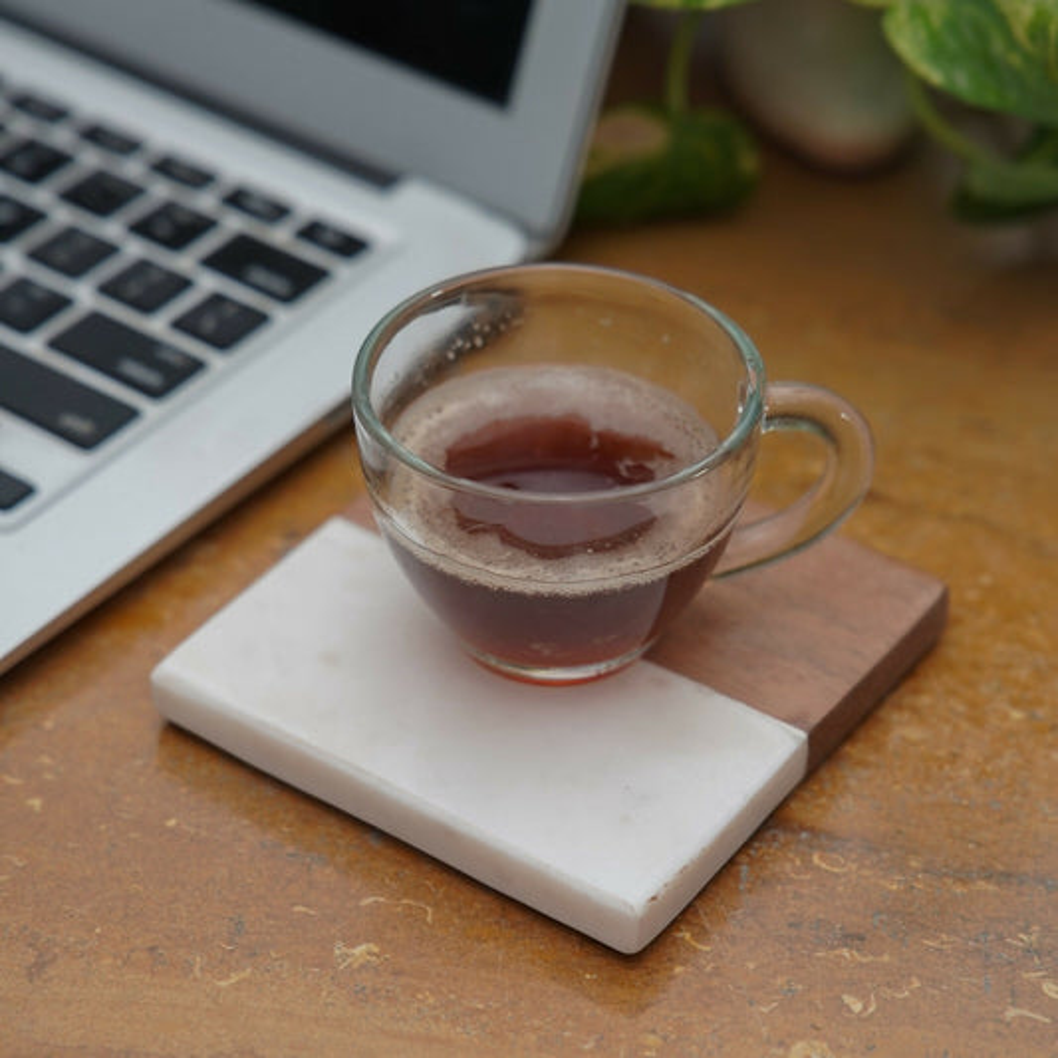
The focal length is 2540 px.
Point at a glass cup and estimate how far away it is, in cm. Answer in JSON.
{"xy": [580, 459], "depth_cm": 48.4}
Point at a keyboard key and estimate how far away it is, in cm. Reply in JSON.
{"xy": [126, 354], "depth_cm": 54.6}
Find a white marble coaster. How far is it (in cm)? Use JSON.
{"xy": [481, 745], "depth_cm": 46.9}
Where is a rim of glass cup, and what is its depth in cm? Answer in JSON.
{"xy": [527, 495], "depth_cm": 43.8}
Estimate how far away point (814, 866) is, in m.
0.46
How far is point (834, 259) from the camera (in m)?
0.64
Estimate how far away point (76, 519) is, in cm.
51.0
